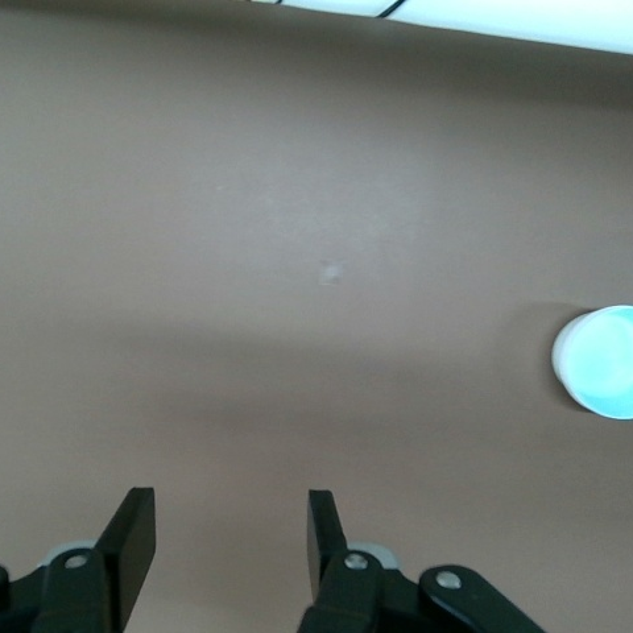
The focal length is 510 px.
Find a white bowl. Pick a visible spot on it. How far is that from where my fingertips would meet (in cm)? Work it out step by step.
Where the fingertips would meet: pixel (230, 515), depth ≈ 16.4 cm
White bowl: pixel (615, 355), depth ≈ 56.5 cm
Forward = object depth - fingertip depth = 56.5 - 16.4 = 40.1 cm
Right of the fingertips ≈ 40.4 cm
Down from the fingertips ≈ -2.5 cm
Total distance = √(forward² + right² + down²) = √(40.1² + 40.4² + (-2.5)²) = 57.0 cm
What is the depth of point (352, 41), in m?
0.561
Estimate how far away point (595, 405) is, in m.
0.553
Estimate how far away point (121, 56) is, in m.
0.581
